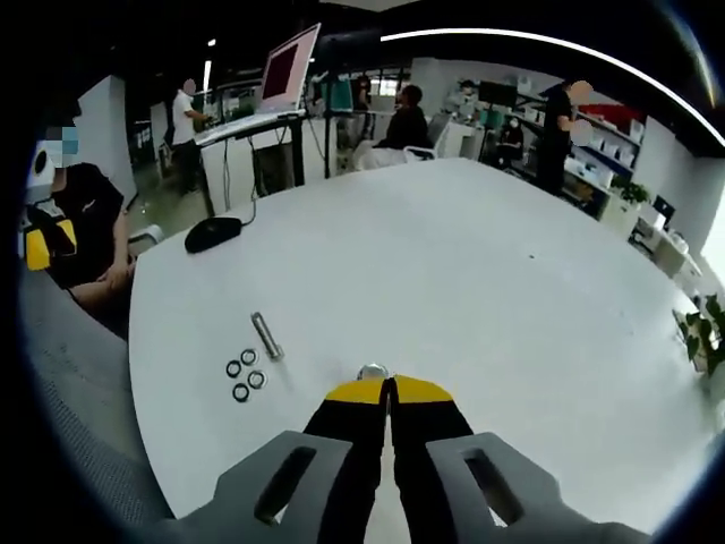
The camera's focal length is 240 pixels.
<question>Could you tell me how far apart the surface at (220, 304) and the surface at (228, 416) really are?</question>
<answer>roughly 14.4 cm</answer>
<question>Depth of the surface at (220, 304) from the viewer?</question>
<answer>roughly 24.6 cm</answer>
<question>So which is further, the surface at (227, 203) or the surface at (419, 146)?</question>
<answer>the surface at (419, 146)</answer>
